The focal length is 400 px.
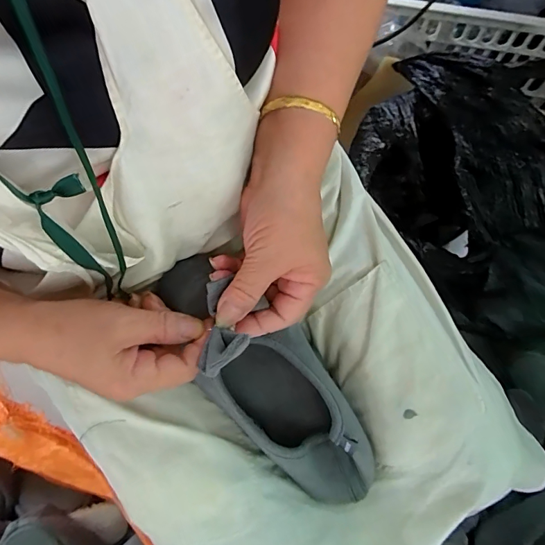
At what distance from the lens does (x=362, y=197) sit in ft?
1.236

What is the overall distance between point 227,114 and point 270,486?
0.917 feet

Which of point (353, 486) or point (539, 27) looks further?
point (539, 27)

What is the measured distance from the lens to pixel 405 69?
2.134 ft

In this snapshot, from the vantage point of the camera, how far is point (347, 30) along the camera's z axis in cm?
28.0

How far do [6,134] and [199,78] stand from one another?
0.090 metres

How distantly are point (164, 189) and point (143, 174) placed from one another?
0.059 ft

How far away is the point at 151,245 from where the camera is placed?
0.908 feet

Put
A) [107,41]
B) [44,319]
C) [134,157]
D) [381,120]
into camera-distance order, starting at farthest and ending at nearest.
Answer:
[381,120] > [44,319] > [134,157] > [107,41]

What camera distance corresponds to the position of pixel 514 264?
2.089ft

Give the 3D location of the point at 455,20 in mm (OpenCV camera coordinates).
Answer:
(299, -413, 662)

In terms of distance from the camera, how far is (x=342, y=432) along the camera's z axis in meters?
0.311

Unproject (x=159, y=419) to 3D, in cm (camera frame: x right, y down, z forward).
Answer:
(-9.1, 11.8, 32.4)

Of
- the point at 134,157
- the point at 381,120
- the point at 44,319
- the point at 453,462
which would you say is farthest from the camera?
the point at 381,120

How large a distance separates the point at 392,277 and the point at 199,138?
209mm

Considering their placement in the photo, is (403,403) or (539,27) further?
(539,27)

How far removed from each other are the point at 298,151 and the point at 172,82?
0.103m

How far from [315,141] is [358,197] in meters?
0.115

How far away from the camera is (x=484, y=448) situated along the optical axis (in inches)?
12.51

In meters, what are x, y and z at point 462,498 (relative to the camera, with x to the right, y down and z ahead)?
(0.149, 0.176, 0.316)

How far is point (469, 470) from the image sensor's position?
31.3cm

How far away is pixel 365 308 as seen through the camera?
1.138 ft
